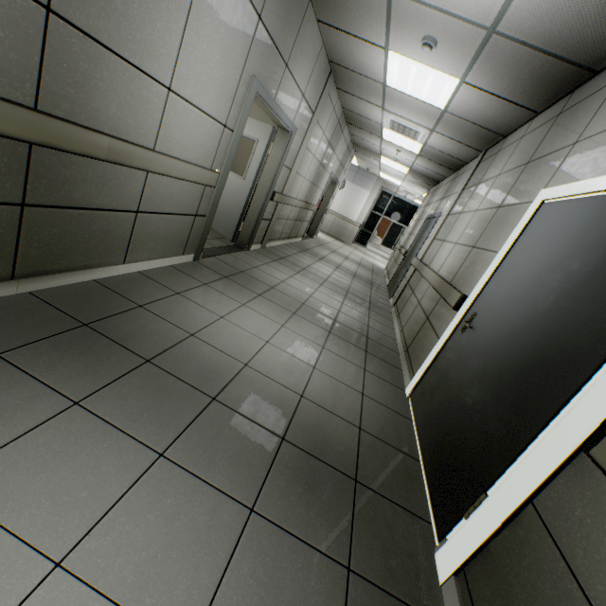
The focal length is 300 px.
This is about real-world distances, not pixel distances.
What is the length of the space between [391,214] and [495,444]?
17.0 m

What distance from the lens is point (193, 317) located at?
2.69 m

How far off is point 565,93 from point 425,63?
153cm

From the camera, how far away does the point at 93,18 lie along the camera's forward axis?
1669mm

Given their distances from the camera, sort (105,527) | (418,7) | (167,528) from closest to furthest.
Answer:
(105,527) → (167,528) → (418,7)

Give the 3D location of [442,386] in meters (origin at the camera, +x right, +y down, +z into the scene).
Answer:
(1.15, 0.69, 2.48)

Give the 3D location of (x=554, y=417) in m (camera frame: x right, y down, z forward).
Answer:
(1.12, 0.51, 1.35)

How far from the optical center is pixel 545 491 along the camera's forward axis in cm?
123

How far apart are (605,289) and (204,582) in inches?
82.9

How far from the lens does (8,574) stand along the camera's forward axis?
0.92 metres

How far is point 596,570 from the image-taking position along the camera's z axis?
948 millimetres

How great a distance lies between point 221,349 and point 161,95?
201 cm

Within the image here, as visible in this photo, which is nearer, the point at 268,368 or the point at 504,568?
the point at 504,568

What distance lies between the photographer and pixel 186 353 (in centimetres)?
220

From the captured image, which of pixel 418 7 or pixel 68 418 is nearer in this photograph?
pixel 68 418

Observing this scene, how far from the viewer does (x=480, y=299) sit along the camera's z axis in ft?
8.59

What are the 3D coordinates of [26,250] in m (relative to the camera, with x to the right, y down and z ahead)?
(-1.77, -0.34, 1.94)

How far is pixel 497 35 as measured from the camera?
9.02 ft

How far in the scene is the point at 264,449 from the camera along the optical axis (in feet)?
5.72

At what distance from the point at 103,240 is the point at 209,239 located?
2.77 meters

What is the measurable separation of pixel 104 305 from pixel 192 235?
161cm

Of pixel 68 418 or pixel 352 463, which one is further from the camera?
pixel 352 463

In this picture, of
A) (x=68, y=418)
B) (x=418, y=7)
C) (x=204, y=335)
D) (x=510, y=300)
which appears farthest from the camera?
(x=418, y=7)
